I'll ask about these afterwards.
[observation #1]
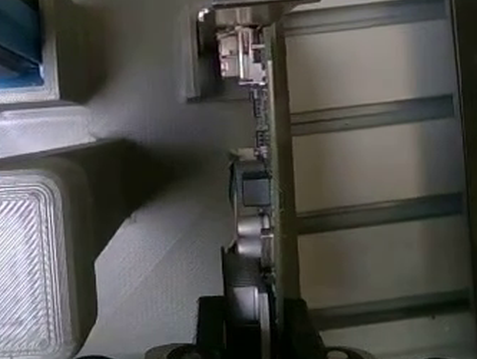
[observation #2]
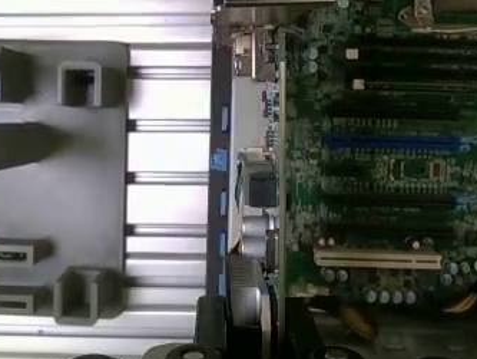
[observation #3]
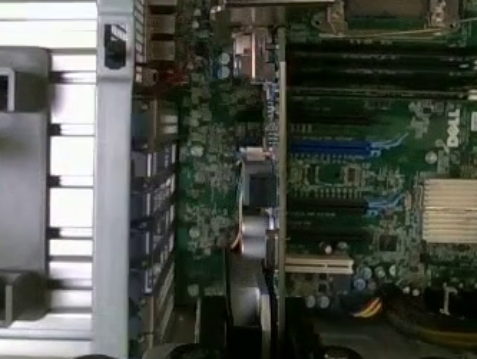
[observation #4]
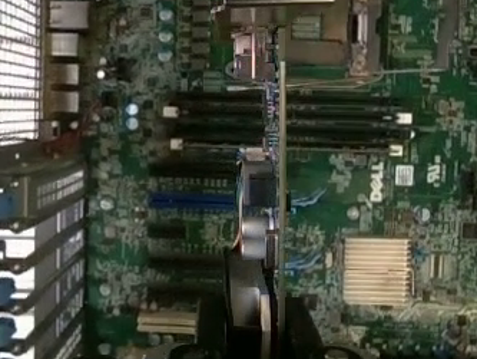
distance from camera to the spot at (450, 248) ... 38 centimeters.
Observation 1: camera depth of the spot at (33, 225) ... 8 centimeters.
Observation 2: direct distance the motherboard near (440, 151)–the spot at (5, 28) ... 33 centimeters.
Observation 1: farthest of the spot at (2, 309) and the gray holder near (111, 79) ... The gray holder near (111, 79).
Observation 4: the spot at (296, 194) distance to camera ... 38 centimeters.
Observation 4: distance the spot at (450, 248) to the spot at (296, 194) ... 11 centimeters.
